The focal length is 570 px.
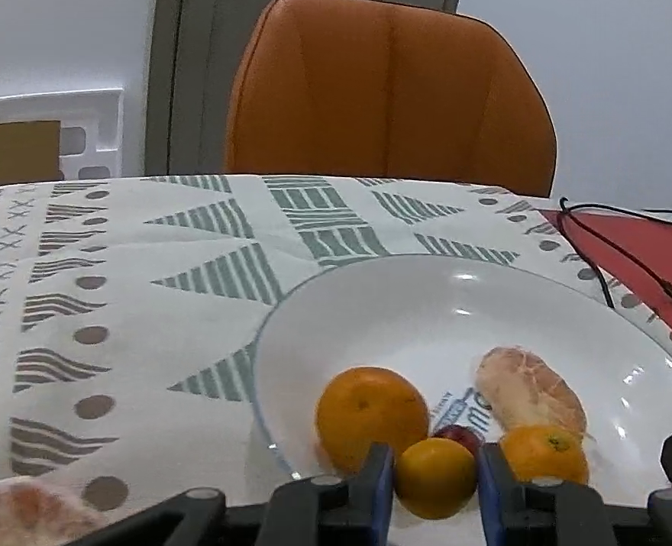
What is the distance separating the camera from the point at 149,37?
1.431m

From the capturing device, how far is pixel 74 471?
196 millimetres

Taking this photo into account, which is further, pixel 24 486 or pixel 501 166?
pixel 501 166

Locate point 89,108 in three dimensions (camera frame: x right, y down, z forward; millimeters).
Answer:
(-710, -466, 1459)

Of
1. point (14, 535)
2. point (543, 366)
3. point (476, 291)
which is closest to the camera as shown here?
point (14, 535)

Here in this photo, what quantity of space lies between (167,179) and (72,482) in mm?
305

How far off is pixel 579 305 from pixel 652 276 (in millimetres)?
169

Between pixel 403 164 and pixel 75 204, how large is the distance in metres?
0.483

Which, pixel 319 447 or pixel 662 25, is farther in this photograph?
pixel 662 25

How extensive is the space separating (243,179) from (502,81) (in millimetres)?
465

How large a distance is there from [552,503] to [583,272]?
328mm

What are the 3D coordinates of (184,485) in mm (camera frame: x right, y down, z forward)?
(-60, 78, 201)

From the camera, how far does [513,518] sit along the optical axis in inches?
3.68

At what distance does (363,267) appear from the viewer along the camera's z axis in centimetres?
28.7

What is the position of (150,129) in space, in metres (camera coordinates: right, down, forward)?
(-0.549, -0.417, 1.559)

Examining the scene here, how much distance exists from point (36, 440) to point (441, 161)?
26.60 inches

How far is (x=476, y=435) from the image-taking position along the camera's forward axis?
0.235 meters

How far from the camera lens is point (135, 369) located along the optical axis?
0.251 metres

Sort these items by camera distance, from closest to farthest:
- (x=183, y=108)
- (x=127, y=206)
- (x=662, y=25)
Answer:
1. (x=127, y=206)
2. (x=662, y=25)
3. (x=183, y=108)

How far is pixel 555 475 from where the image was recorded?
184mm

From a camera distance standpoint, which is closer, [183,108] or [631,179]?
[631,179]

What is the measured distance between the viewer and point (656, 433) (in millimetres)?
224

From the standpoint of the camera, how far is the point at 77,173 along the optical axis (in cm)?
152.2
